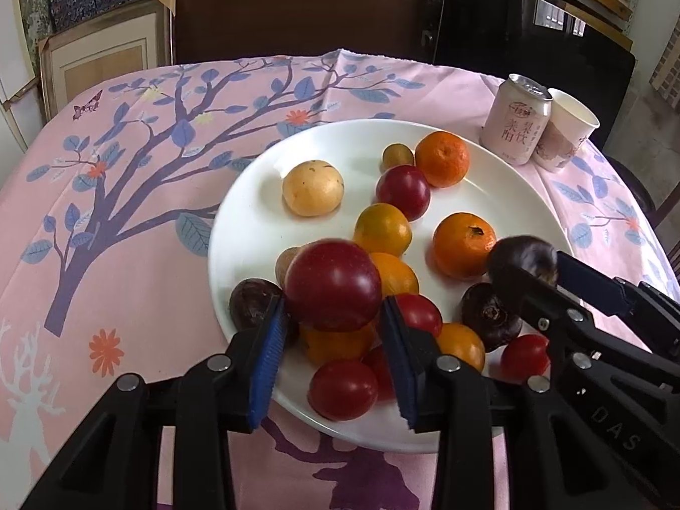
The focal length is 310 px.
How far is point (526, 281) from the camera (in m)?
0.11
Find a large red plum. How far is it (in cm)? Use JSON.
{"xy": [332, 285], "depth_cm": 11.0}
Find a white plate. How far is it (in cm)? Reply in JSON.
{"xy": [257, 179], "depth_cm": 21.4}
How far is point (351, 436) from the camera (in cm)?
11.1
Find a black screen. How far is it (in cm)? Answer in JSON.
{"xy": [528, 34], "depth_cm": 158.9}
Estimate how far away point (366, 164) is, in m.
0.26
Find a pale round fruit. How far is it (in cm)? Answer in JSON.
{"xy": [312, 189], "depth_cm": 20.5}
